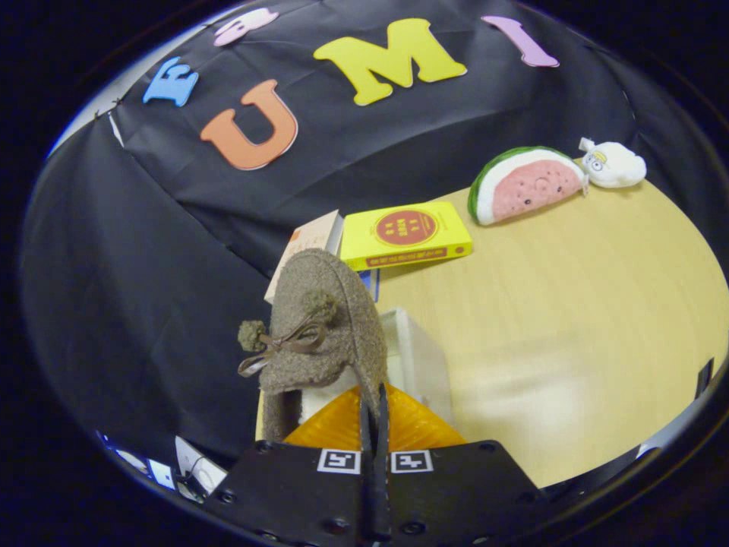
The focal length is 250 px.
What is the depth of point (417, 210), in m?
0.54
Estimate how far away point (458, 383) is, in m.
0.32
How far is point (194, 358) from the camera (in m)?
0.64
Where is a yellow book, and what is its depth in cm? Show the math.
Location: (405, 234)
Endpoints: (341, 243), (464, 226)
Apparent size = sqrt((464 - 341)^2 + (243 - 226)^2) = 124 px
Actual size: about 26.0 cm
Distance from the camera = focal length * actual size / apparent size = 250 * 26.0 / 124 = 52.4 cm
